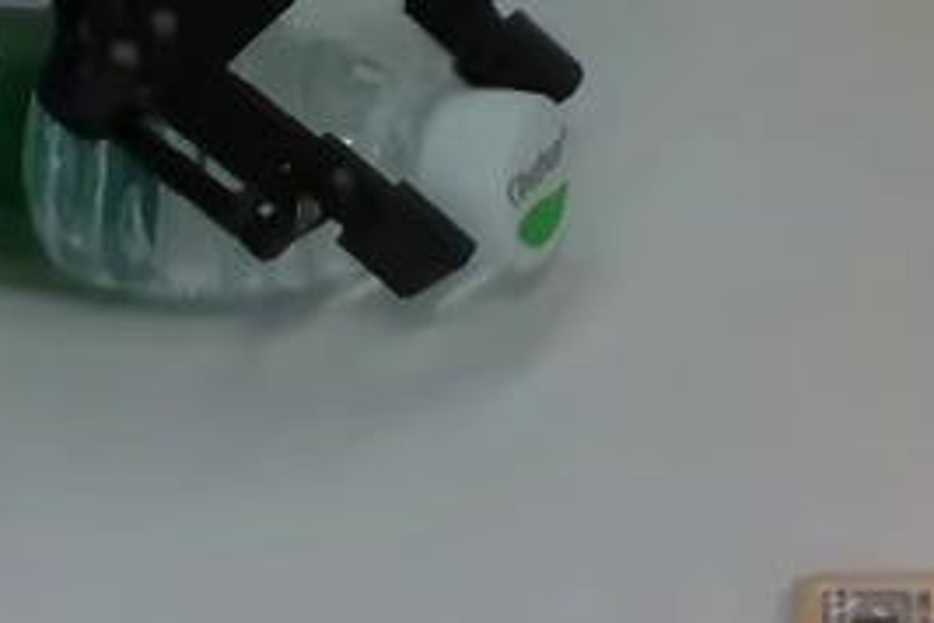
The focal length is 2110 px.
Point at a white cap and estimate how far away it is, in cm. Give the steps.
Location: (494, 145)
Endpoints: (493, 92), (493, 274)
Span in the image = 274 - 92 = 182 px
Real span ≈ 3.3 cm
Depth = focal length * real span / span in the image = 2110 * 3.3 / 182 = 38.3 cm
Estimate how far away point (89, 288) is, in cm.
45.0
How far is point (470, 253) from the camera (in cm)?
37.5
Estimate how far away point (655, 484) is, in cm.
35.8
